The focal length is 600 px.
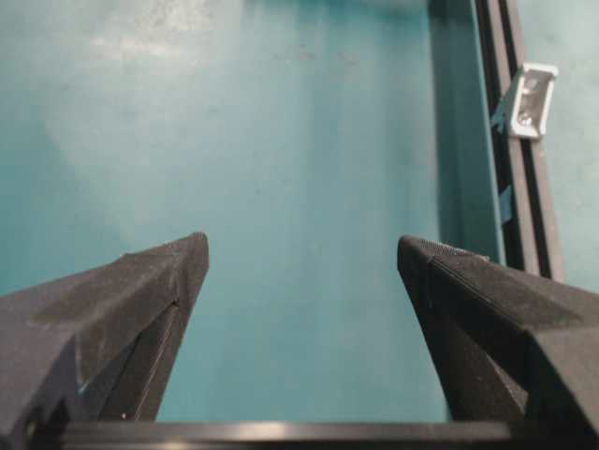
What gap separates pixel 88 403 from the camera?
9.1cm

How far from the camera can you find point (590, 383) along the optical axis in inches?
3.37

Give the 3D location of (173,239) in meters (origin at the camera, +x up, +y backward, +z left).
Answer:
(-0.009, -0.304, 0.059)

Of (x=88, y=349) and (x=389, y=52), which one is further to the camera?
(x=389, y=52)

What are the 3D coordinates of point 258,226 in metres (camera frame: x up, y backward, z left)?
(-0.003, -0.314, 0.016)

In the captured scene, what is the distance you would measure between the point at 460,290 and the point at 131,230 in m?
0.218

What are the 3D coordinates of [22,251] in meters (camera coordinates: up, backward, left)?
(-0.015, -0.290, 0.130)

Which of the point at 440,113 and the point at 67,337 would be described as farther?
the point at 440,113

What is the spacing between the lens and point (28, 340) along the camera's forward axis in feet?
0.293

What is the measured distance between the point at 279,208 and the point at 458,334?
194mm

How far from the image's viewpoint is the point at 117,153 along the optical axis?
329 mm

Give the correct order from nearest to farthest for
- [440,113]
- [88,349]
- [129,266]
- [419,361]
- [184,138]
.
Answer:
[88,349], [129,266], [419,361], [184,138], [440,113]

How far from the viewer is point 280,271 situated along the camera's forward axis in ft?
0.987

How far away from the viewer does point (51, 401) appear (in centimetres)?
8.8

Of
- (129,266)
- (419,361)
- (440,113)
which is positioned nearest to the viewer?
(129,266)

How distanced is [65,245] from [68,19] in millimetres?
169

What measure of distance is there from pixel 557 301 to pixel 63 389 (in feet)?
0.271

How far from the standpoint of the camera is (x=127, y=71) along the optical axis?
1.193 feet

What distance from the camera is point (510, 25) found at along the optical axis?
37.5cm

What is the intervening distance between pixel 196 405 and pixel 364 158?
0.168 m

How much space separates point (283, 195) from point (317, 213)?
2.2 centimetres

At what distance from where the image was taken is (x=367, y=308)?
0.295 meters

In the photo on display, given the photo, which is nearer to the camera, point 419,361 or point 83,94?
point 419,361
